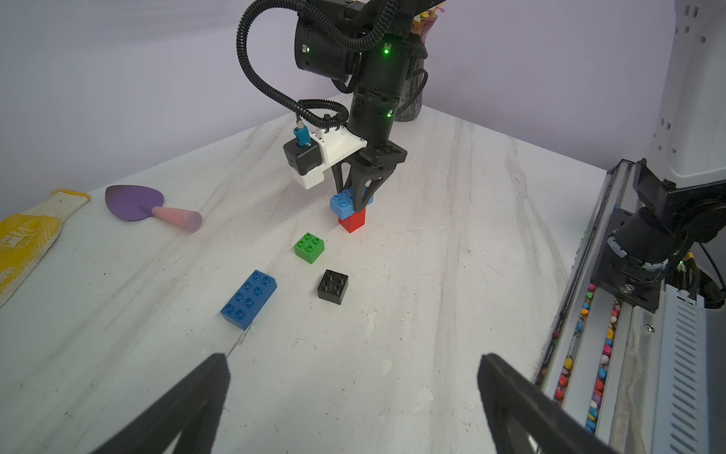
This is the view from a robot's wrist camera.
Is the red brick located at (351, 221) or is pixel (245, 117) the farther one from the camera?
pixel (245, 117)

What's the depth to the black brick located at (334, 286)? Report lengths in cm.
33.5 centimetres

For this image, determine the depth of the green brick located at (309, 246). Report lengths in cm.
37.6 centimetres

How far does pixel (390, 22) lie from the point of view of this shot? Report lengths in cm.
24.4 centimetres

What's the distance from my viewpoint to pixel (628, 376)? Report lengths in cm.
28.8 centimetres

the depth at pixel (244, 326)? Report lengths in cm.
30.7 centimetres

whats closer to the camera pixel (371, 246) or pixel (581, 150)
pixel (371, 246)

